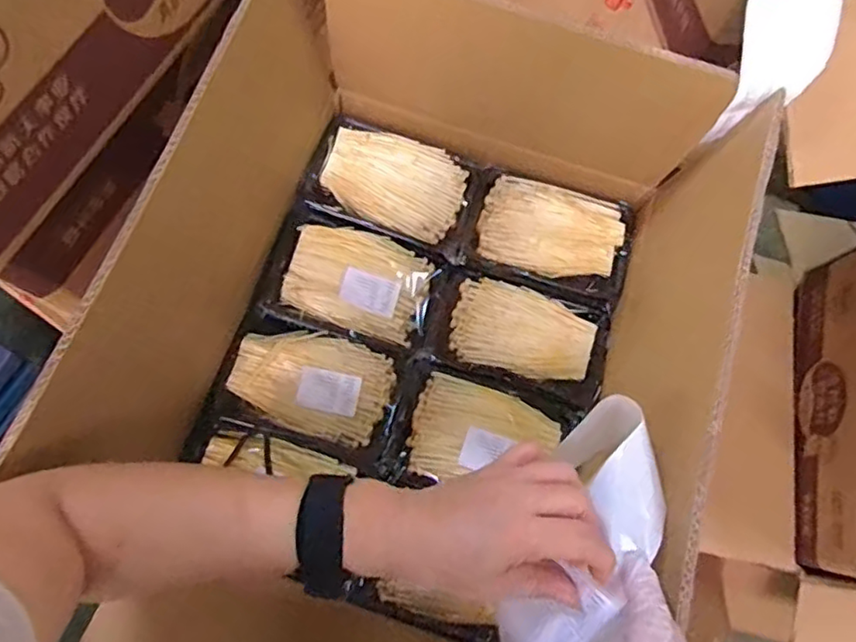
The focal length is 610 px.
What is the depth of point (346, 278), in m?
0.634
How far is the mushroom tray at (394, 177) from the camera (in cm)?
68.4
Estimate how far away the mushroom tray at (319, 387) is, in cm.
62.1
